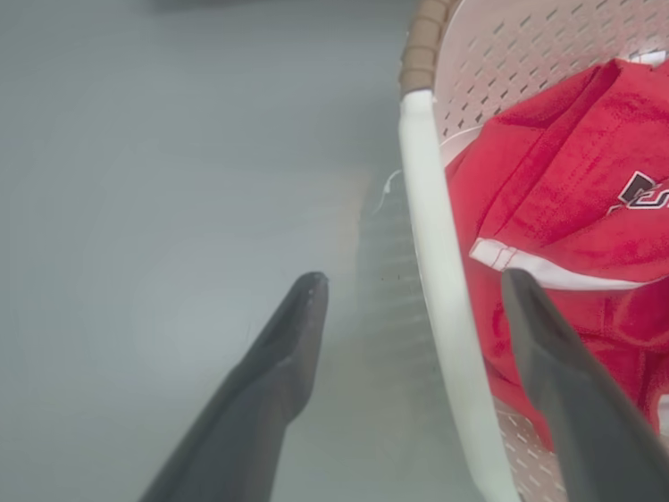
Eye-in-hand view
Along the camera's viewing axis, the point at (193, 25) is 271 mm out.
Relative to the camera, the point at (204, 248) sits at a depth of 264 mm.
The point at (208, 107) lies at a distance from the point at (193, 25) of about 50 mm.
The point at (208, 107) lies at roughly 268 mm from the camera.
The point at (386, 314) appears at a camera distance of 258 mm.
